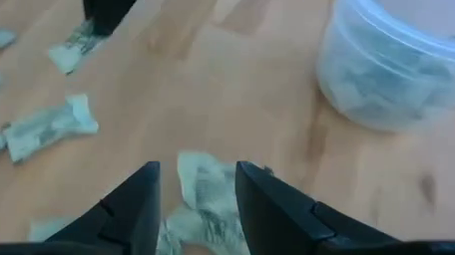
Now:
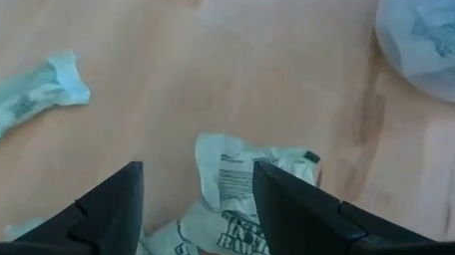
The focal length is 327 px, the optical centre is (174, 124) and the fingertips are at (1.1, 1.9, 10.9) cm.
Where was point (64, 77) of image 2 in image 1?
[78, 113]
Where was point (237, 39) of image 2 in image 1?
[213, 84]
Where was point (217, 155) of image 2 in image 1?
[194, 168]
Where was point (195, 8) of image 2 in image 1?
[181, 62]
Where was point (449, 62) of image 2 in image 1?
[368, 99]
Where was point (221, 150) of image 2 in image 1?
[197, 165]
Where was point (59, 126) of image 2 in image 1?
[74, 149]
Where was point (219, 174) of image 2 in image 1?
[196, 182]
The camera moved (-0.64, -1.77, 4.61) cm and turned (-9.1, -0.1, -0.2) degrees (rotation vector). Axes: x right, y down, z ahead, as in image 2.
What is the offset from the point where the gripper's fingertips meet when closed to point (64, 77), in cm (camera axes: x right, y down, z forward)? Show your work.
Same point in image 1: (78, 113)
Lens distortion: small
Corrected for the turn = (78, 113) rotated by (9.1, 0.1, 0.2) degrees = (77, 60)
Shift in y = 60 - 77 = -17 px
Pixels from centre = 60 - 124 = -64 px
Depth = (focal length * move down - pixels from centre * move ahead) / shift = (327 * (-1.77) - (-64) * 4.61) / (-17) = (-578.79 - (-295.04)) / (-17) = -283.75 / (-17) = 16.7 cm
Right of the camera = (x - centre x) * depth / focal length = (64 - 174) * 16.7 / 327 = -5.6 cm
Down from the camera = (y - centre y) * depth / focal length = (77 - 124) * 16.7 / 327 = -2.4 cm
From the fingertips = (right, down, depth) - fingertips = (-5.6, -2.4, 16.7) - (1.1, 1.9, 10.9) = (-6.7, -4.3, 5.8) cm
Between the fingers? no
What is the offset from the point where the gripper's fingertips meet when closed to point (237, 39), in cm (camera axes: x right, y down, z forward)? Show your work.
Same point in image 1: (213, 84)
Lens distortion: small
Corrected for the turn = (213, 84) rotated by (9.1, 0.1, 0.2) degrees = (215, 30)
Shift in x = 215 - 237 = -22 px
Pixels from centre = 215 - 174 = 41 px
Depth = (focal length * move right - pixels from centre * move ahead) / shift = (327 * (-0.64) - 41 * 4.61) / (-22) = (-209.28 - 189.01) / (-22) = -398.29 / (-22) = 18.1 cm
Right of the camera = (x - centre x) * depth / focal length = (237 - 174) * 18.1 / 327 = 3.5 cm
Down from the camera = (y - centre y) * depth / focal length = (39 - 124) * 18.1 / 327 = -4.7 cm
From the fingertips = (right, down, depth) - fingertips = (3.5, -4.7, 18.1) - (1.1, 1.9, 10.9) = (2.4, -6.6, 7.2) cm
Between the fingers? no
